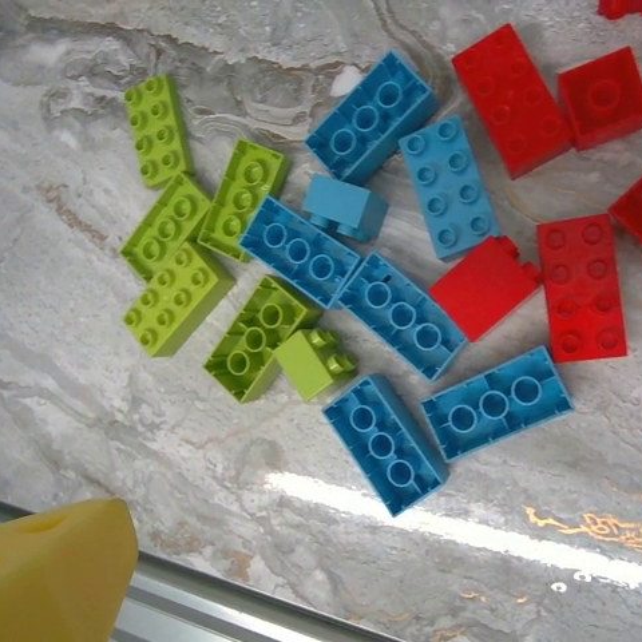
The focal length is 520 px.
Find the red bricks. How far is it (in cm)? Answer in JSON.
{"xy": [582, 289], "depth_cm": 23.1}
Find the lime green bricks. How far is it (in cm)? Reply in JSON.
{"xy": [175, 293], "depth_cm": 29.2}
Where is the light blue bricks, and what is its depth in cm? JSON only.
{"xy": [401, 313], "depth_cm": 25.9}
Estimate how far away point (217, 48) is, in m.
0.312
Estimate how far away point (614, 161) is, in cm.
24.6
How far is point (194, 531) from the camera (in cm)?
31.2
